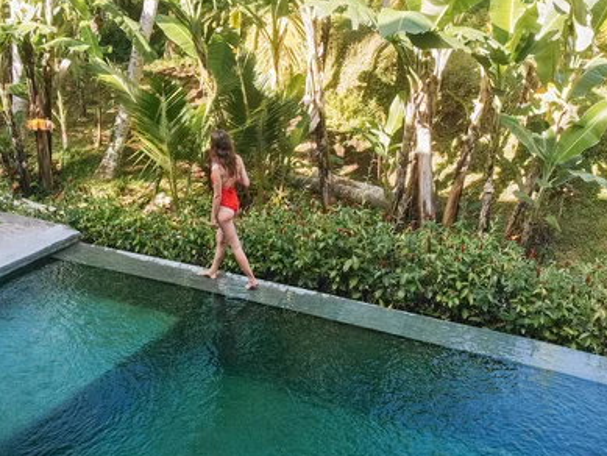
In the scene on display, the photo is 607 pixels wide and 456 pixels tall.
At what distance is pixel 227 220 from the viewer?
259 inches

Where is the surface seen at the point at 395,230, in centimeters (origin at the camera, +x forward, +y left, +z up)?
(774, -99, -3)

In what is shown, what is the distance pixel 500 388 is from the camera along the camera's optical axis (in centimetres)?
541

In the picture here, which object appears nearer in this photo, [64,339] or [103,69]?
[64,339]

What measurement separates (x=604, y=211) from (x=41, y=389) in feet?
21.7

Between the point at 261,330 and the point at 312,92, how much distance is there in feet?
9.99

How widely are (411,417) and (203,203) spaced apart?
428 cm

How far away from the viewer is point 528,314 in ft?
20.2

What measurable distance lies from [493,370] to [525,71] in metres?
3.36

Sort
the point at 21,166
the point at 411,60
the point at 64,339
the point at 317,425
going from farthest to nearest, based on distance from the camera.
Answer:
the point at 21,166 > the point at 411,60 > the point at 64,339 > the point at 317,425

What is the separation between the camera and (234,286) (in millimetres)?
6766

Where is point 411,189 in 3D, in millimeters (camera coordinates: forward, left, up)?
(7694, -1150, 410)

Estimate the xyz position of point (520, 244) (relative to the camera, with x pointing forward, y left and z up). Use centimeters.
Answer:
(729, -218, -17)

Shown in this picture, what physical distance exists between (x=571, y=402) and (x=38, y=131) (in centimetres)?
696

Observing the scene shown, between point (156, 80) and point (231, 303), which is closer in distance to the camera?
point (231, 303)

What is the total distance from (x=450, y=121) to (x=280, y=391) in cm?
606

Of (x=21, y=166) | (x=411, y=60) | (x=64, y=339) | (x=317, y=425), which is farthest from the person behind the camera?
(x=21, y=166)

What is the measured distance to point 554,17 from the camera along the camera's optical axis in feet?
21.0

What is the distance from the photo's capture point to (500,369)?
564cm

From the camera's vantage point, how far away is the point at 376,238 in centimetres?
686

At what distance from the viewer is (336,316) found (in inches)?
248

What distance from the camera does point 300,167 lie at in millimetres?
9558

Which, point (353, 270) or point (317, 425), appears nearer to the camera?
point (317, 425)
